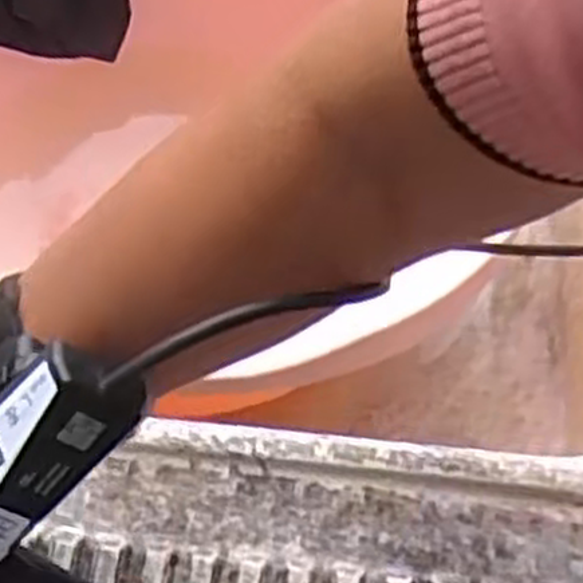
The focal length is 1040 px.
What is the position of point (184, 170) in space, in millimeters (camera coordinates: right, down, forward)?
(-30, -33, 289)

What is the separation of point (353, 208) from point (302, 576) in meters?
0.170

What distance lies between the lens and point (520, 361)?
58.6 cm

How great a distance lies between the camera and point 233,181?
28.0 centimetres

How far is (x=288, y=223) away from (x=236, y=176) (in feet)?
0.064

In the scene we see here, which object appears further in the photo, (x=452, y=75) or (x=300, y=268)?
(x=300, y=268)

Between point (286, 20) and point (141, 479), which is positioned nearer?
point (141, 479)

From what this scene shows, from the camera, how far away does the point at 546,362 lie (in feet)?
1.883

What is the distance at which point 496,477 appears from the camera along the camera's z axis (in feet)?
1.325

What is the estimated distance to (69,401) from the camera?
272 mm

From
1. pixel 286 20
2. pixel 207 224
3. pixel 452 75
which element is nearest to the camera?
pixel 452 75

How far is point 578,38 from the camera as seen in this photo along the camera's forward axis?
0.213 meters

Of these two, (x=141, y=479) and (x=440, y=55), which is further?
(x=141, y=479)

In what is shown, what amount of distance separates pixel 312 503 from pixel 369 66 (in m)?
0.207

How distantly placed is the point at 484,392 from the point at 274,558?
0.222 m

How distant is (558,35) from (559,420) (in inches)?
14.09

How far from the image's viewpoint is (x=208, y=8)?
673 millimetres

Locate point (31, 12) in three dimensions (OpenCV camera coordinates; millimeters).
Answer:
(-149, -159, 594)

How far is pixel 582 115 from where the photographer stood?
220 mm

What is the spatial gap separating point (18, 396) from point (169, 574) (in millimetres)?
144

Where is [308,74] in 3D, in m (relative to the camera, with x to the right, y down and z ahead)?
(0.004, -0.054, 0.264)

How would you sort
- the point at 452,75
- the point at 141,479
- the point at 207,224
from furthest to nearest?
the point at 141,479, the point at 207,224, the point at 452,75

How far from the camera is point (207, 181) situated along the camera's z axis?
28.5cm
